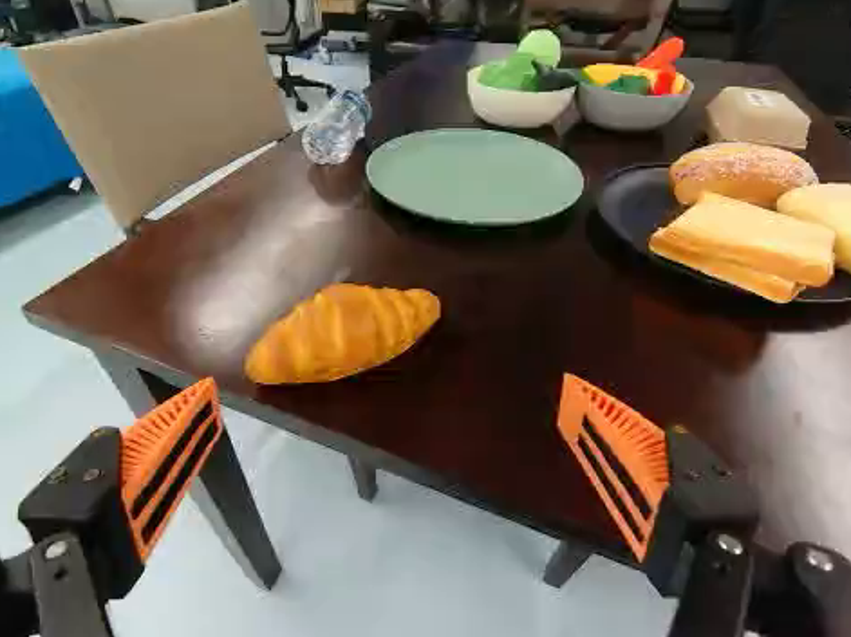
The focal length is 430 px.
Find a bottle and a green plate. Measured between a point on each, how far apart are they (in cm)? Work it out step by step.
Bottle: at (333, 130), depth ≈ 54.0 cm
Green plate: at (450, 175), depth ≈ 53.5 cm
Offset across the image ≈ 15.6 cm
Depth offset = 54.0 - 53.5 = 0.5 cm
Distance = √(offset across the image² + depth offset²) = √(15.6² + 0.5²) = 15.6 cm
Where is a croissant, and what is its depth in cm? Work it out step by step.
Location: (346, 331)
Opposite edges: (246, 364), (433, 297)
Span in pixels = √((433 - 246)² + (364 - 297)²) = 199 px
Real span ≈ 13.9 cm
Distance = focal length · real span / span in pixels = 430 · 13.9 / 199 = 30.0 cm
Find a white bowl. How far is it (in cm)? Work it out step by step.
Location: (510, 109)
Opposite edges: (469, 91), (560, 113)
Span in pixels = √((560 - 469)² + (113 - 91)²) = 94 px
Real span ≈ 13.9 cm
Distance = focal length · real span / span in pixels = 430 · 13.9 / 94 = 63.6 cm
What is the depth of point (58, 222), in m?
1.749
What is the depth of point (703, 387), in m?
0.295
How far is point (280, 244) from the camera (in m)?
0.429
